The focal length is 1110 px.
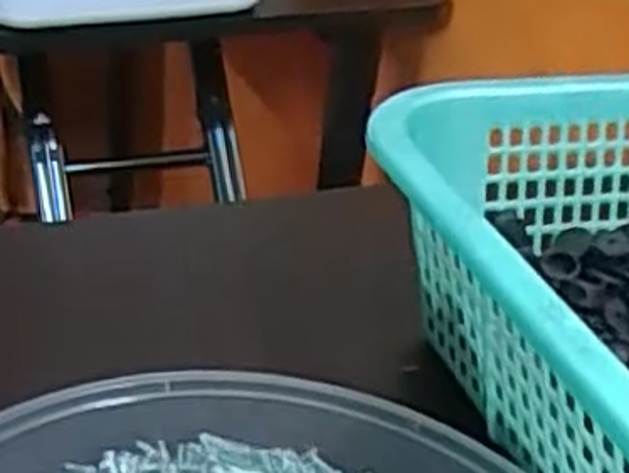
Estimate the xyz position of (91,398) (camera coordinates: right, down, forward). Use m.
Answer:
(-0.078, 0.057, 0.383)

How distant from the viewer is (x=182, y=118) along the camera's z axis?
1.04 meters

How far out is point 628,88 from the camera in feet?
1.67

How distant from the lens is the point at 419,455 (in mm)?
388

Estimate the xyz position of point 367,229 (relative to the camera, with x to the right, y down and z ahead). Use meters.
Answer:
(0.025, -0.003, 0.528)

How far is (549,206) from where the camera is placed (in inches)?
20.22

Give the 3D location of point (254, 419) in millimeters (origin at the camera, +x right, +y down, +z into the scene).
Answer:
(-22, 66, 400)

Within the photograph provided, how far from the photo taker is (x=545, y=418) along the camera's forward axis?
368 mm

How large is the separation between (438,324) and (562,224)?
9.4 cm

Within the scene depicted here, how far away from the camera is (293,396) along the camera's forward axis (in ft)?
1.32

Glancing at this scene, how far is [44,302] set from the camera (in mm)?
539

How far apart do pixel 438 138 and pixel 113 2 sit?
439 mm

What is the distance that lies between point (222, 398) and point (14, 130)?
126.3 centimetres

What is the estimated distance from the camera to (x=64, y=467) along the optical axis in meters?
0.38

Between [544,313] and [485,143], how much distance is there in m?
0.18

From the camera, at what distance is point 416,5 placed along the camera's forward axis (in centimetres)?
91.9

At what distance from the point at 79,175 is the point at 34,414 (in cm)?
61.1
